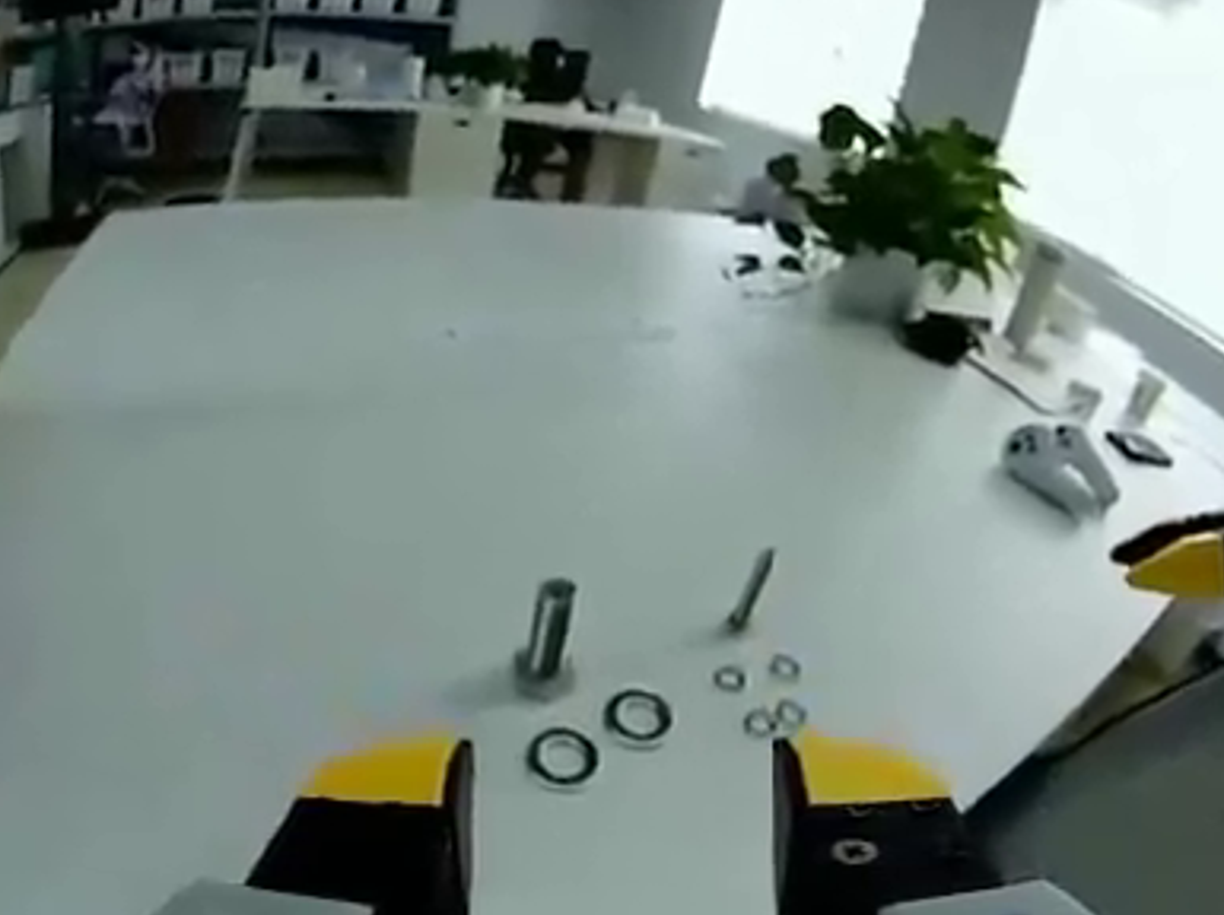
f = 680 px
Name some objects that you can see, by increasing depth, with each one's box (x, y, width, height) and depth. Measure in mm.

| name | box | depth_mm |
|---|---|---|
| large metal bolt | [515, 578, 60, 105] | 323 |
| white game controller | [1001, 423, 118, 95] | 624 |
| green potted plant | [766, 105, 255, 216] | 901 |
| green potted plant | [429, 44, 96, 61] | 2967 |

